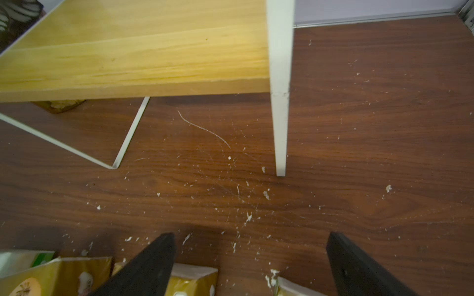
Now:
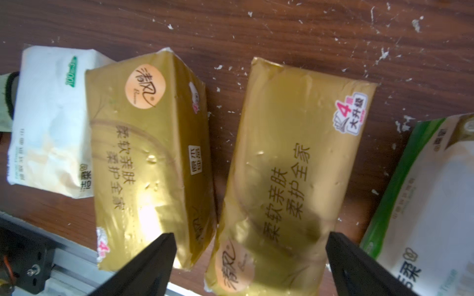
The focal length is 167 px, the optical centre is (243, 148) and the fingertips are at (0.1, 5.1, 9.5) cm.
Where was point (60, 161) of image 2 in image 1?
out of view
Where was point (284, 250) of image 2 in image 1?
out of view
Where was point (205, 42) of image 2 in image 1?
[122, 218]
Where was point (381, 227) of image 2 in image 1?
out of view
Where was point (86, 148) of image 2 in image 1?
out of view
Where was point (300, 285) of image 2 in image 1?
out of view
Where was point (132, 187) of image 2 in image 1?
out of view
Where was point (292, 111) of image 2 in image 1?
out of view
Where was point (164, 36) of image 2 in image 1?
[91, 215]
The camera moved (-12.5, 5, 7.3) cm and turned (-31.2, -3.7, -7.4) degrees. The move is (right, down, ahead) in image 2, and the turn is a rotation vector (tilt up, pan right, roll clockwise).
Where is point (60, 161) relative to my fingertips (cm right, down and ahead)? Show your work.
In image 1: out of view, so can't triangulate
Depth by eye ≈ 16.6 cm
Right of the camera ≈ -18.4 cm
Down from the camera ≈ 1.2 cm
From the fingertips = (right, down, depth) − fingertips = (-18.4, 1.2, 16.6) − (0.1, 5.1, 9.5) = (-18.5, -3.9, 7.1) cm
Is that point where the fingertips would close? no
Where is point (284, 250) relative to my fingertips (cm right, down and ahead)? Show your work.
In image 1: out of view, so can't triangulate
Depth by eye ≈ 10.6 cm
Right of the camera ≈ 2.6 cm
Down from the camera ≈ 6.0 cm
From the fingertips = (right, down, depth) − fingertips = (2.6, 6.0, 10.6) − (0.1, 5.1, 9.5) = (2.5, 0.9, 1.1) cm
Is that point where the fingertips would close? maybe
